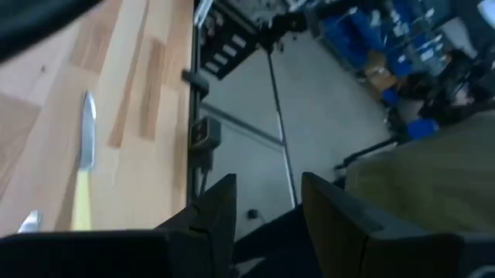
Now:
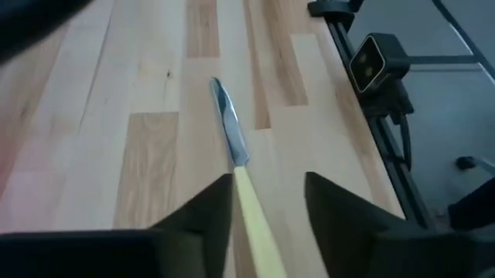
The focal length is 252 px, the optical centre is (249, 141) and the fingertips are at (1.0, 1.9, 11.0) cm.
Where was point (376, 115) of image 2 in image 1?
[193, 165]
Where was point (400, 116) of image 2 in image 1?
[204, 170]
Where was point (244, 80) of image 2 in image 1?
[112, 103]
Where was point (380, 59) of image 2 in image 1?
[206, 133]
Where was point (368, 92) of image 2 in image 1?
[194, 149]
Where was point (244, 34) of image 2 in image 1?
[127, 66]
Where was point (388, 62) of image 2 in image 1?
[209, 137]
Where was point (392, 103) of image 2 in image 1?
[204, 160]
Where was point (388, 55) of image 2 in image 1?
[211, 133]
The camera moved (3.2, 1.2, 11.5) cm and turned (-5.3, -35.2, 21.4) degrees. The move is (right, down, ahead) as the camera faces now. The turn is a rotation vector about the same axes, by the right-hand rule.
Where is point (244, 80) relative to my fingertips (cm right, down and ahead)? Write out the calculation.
Same point in image 1: (112, 103)
Lens distortion: small
With the camera's turn undone = (112, 103) rotated by (5.3, 35.2, -21.4) degrees = (267, 105)
Disparity in y = 105 − 80 = 25 px
Pixels from centre = 105 − 141 = -36 px
Depth = (focal length × move down − pixels from centre × move ahead) ÷ disparity = (252 × 1.2 − (-36) × 11.5) ÷ 25 = (302.4 − (-414)) ÷ 25 = 716.4 ÷ 25 = 28.7 cm
Right of the camera = (x − centre x) × depth ÷ focal length = (244 − 249) × 28.7 ÷ 252 = -0.6 cm
Down from the camera = (y − centre y) × depth ÷ focal length = (80 − 141) × 28.7 ÷ 252 = -6.9 cm
From the fingertips = (right, down, depth) − fingertips = (-0.6, -6.9, 28.7) − (1.0, 1.9, 11.0) = (-1.6, -8.8, 17.7) cm
Between the fingers? no
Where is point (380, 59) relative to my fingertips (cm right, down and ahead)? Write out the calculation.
Same point in image 1: (206, 133)
Lens distortion: small
With the camera's turn undone = (206, 133) rotated by (5.3, 35.2, -21.4) degrees = (361, 94)
Disparity in y = 94 − 59 = 35 px
Pixels from centre = 94 − 141 = -47 px
Depth = (focal length × move down − pixels from centre × move ahead) ÷ disparity = (252 × 1.2 − (-47) × 11.5) ÷ 35 = (302.4 − (-540.5)) ÷ 35 = 842.9 ÷ 35 = 24.1 cm
Right of the camera ≈ 12.8 cm
Down from the camera ≈ -8.0 cm
From the fingertips = (right, down, depth) − fingertips = (12.8, -8.0, 24.1) − (1.0, 1.9, 11.0) = (11.8, -9.9, 13.1) cm
Between the fingers? no
